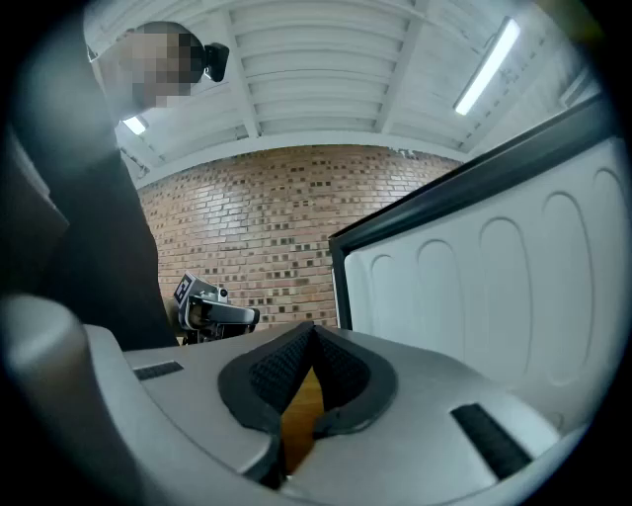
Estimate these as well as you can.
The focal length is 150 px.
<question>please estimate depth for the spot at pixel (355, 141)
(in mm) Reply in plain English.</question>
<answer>The spot at pixel (355, 141) is at a depth of 1421mm.</answer>
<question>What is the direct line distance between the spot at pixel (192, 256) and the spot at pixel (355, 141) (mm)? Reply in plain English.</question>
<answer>The actual distance between the spot at pixel (192, 256) and the spot at pixel (355, 141) is close to 2004mm.</answer>
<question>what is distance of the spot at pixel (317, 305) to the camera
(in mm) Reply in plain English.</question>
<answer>The spot at pixel (317, 305) lies at roughly 1010mm from the camera.</answer>
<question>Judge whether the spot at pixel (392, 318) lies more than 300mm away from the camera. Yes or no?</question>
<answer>No</answer>
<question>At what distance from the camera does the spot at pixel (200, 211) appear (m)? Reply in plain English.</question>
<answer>Seen from the camera, the spot at pixel (200, 211) lies at a depth of 1.180m.</answer>
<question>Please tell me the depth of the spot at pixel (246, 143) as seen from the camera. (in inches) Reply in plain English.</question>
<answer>The distance between the lens and the spot at pixel (246, 143) is 54.7in.</answer>
